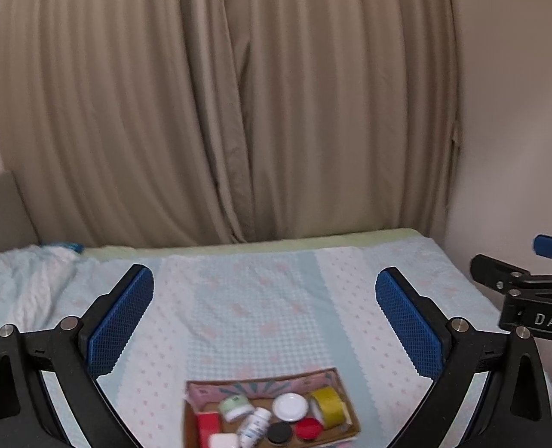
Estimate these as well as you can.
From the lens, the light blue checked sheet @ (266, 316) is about 79.2 centimeters away.
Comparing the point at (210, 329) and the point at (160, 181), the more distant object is the point at (160, 181).
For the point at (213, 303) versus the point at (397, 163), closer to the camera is the point at (213, 303).
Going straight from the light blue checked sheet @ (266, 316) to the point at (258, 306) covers 4.8 centimeters.
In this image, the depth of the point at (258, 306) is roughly 82.6 centimeters.
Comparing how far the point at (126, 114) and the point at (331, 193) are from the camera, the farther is the point at (331, 193).
